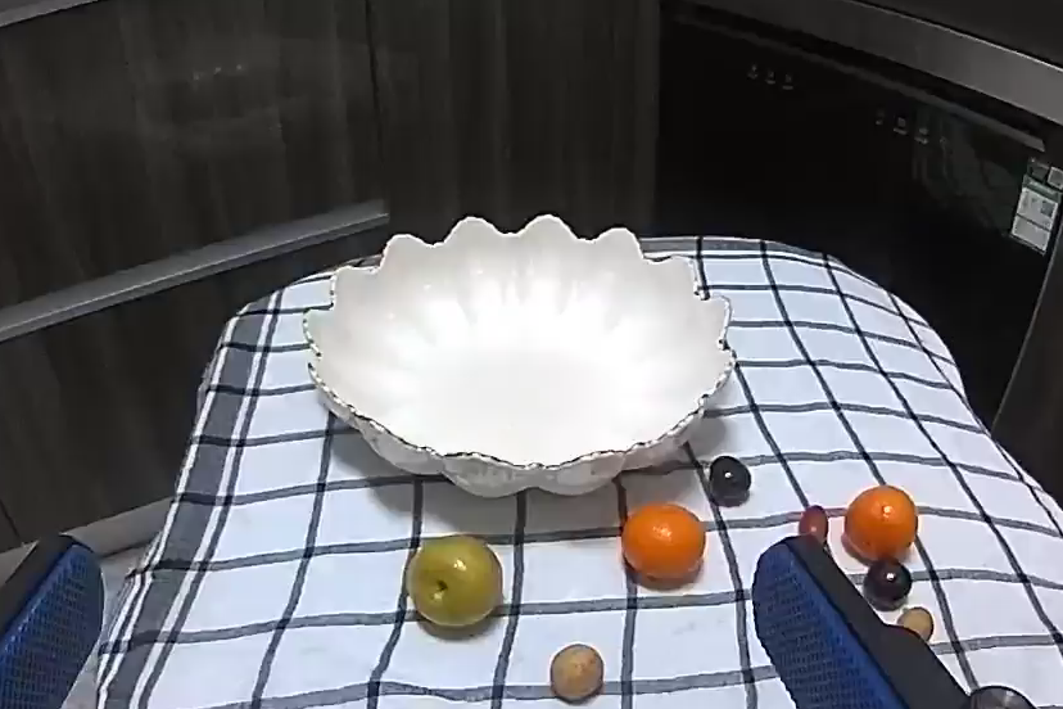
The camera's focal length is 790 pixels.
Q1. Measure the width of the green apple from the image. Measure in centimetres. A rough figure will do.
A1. 5

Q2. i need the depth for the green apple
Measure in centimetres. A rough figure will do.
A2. 37

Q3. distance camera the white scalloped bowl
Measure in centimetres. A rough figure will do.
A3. 58

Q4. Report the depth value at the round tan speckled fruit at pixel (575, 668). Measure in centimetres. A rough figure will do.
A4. 34

